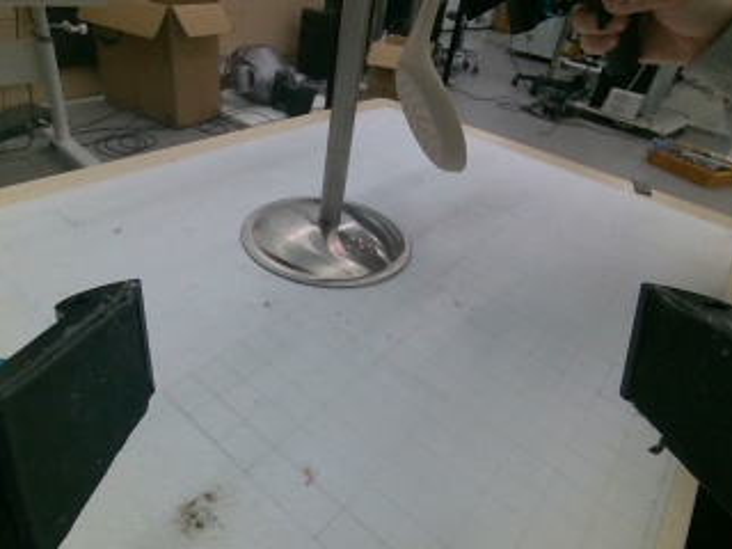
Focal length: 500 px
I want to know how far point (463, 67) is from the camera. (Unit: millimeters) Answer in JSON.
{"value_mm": 3988}
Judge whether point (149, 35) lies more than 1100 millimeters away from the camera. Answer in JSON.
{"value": true}
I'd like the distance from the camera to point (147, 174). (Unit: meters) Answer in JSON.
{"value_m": 0.492}
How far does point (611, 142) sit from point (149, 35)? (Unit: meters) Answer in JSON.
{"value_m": 2.642}
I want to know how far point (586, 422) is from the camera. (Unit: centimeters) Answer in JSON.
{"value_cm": 31.2}
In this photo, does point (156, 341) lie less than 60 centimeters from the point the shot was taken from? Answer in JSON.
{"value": true}
